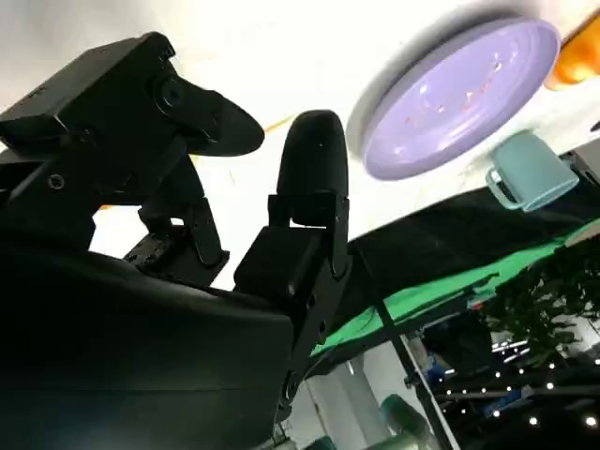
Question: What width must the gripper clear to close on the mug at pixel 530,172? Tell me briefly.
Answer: Somewhere near 9.5 cm.

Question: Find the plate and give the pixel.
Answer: 459,94

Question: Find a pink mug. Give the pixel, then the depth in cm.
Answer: I don't see any pink mug in this image.

